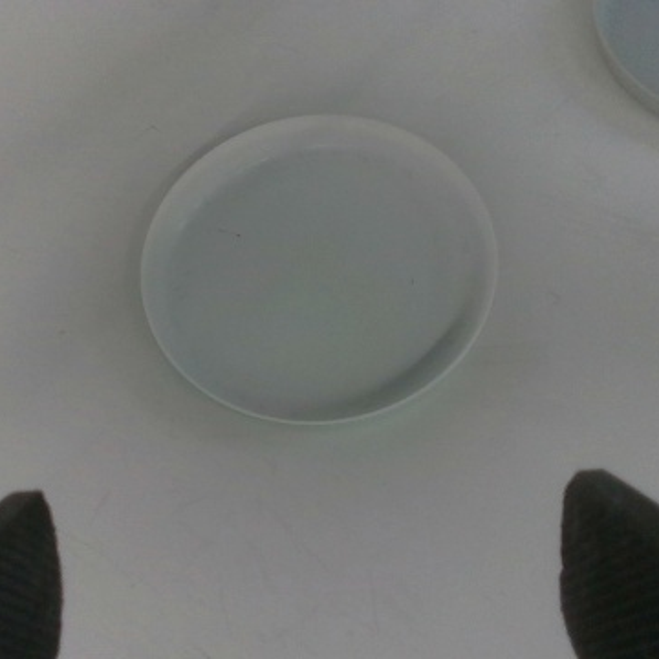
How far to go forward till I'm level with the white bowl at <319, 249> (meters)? roughly 0.346 meters
